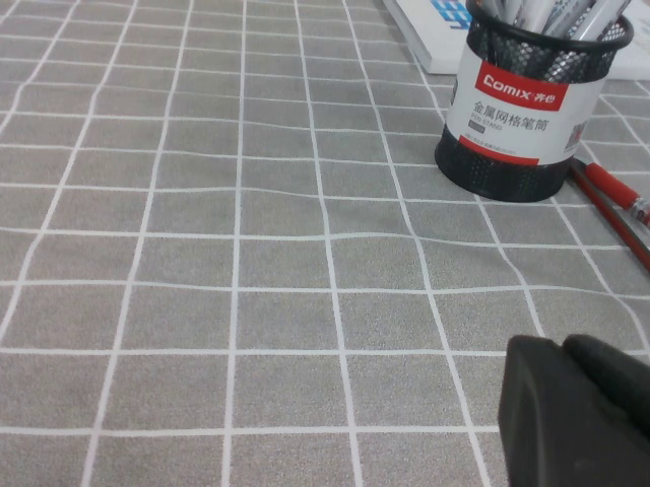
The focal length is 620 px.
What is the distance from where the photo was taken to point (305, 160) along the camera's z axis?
1.266 feet

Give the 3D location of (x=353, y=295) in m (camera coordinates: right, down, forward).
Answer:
(0.013, 0.022, 0.293)

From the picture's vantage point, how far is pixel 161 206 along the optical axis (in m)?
0.34

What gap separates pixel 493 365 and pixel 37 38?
44.9 cm

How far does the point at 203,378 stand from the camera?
25.4cm

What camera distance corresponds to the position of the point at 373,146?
0.40 meters

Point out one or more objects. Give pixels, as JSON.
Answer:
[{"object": "pen", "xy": [538, 12]}]

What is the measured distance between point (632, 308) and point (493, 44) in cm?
15.0

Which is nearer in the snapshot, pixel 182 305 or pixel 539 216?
pixel 182 305

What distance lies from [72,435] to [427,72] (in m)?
0.38

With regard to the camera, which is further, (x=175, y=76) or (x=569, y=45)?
(x=175, y=76)

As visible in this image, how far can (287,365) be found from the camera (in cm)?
26.1

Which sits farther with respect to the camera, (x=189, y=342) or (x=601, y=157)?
(x=601, y=157)

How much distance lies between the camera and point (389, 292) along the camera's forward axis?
29.6 centimetres

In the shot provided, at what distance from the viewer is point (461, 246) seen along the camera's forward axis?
0.33m

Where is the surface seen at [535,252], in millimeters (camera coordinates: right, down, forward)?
(109, 1, 324)

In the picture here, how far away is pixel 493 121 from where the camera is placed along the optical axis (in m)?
0.34

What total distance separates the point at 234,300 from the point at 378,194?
0.384 ft
